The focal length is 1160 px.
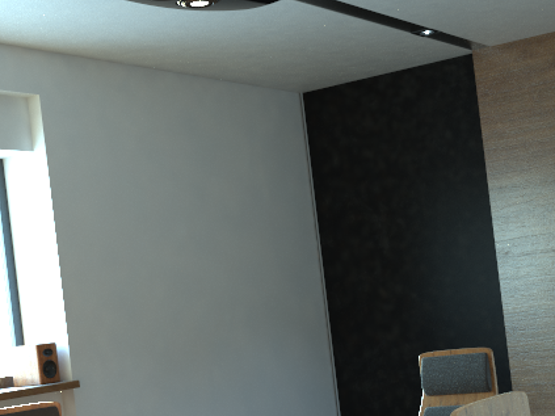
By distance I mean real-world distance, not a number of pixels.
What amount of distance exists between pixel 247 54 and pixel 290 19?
1177 millimetres

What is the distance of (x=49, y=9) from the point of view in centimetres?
855

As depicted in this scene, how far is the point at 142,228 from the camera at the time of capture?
1033 centimetres

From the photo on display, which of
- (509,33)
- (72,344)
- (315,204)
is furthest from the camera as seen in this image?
(315,204)

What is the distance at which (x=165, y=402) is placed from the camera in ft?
33.6

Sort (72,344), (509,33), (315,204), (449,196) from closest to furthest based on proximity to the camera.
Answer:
(72,344)
(509,33)
(449,196)
(315,204)

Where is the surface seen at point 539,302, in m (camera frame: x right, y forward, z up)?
(2.50, 10.88, -0.90)

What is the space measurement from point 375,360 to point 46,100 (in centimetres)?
447

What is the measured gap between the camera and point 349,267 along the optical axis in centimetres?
1227

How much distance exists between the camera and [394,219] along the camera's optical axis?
12.0 m

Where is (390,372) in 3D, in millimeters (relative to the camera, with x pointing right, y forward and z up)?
(1170, 11964, -1705)

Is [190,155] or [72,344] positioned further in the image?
[190,155]

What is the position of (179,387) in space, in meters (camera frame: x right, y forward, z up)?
(-0.87, 10.39, -1.60)

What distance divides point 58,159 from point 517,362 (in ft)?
15.3

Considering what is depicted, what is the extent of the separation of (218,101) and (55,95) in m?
2.12

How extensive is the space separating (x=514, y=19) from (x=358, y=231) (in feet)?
9.95

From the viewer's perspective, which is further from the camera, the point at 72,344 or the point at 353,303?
the point at 353,303

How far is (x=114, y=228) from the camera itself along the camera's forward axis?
396 inches

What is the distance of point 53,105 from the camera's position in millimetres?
9708

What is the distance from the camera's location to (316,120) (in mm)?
12520

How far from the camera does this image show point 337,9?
30.6 feet

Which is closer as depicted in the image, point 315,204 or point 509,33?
point 509,33

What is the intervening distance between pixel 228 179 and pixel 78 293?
2.36 metres
